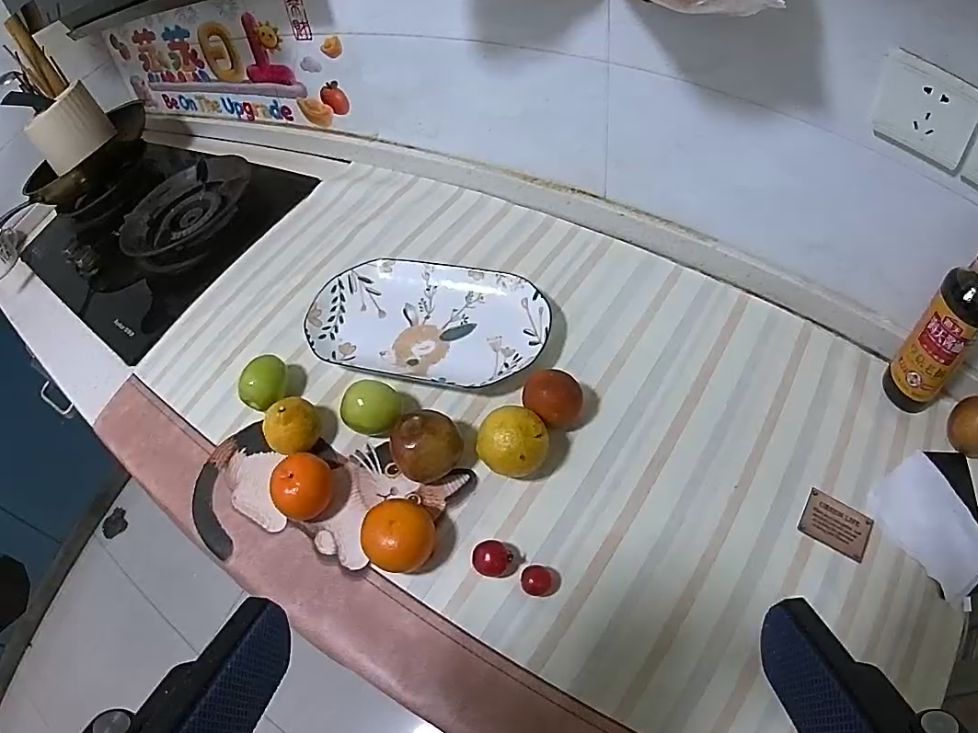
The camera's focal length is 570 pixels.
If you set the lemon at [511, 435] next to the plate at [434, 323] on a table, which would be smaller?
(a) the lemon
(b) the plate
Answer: (a) the lemon
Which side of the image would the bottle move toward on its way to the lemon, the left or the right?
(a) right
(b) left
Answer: (b) left
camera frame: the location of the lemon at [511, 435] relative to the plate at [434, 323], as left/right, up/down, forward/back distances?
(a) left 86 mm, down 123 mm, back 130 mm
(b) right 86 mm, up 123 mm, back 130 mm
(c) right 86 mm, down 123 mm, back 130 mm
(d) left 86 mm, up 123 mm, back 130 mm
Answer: (c) right 86 mm, down 123 mm, back 130 mm
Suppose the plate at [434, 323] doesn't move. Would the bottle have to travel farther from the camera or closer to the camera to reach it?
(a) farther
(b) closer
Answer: (a) farther
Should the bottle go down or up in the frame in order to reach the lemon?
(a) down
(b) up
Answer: (a) down
